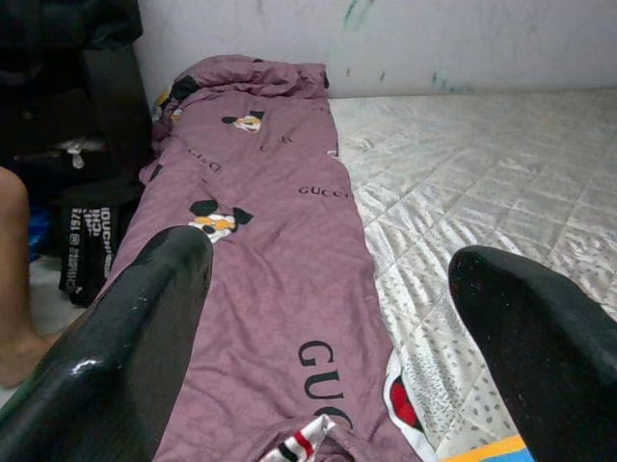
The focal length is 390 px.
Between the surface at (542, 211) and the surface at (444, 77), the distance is 30.3 inches.
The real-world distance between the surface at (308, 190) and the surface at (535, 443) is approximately 28.2 inches.
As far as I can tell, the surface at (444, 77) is 52.9 inches from the camera.
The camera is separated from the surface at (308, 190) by 30.6 inches.
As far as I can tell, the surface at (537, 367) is 2.7 inches from the camera.
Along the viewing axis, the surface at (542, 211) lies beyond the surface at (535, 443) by 26.9 inches.
